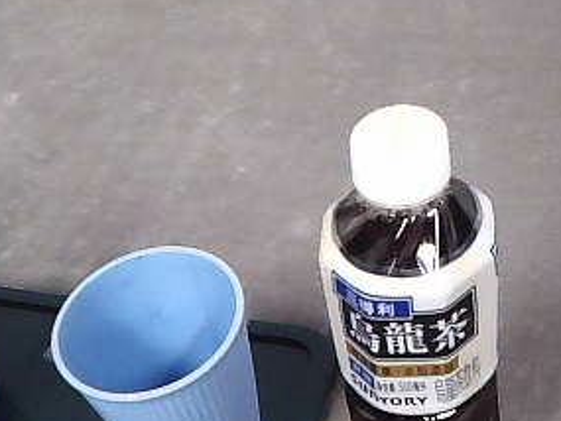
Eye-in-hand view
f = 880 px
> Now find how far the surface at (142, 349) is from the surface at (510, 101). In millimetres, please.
309 mm
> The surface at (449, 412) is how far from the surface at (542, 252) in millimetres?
196 mm
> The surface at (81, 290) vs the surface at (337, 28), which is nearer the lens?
the surface at (81, 290)
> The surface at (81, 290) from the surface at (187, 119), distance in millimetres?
269 mm
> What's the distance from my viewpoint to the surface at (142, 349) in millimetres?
420 mm
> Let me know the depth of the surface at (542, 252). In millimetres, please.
497 mm
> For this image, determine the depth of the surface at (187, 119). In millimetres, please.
634 mm
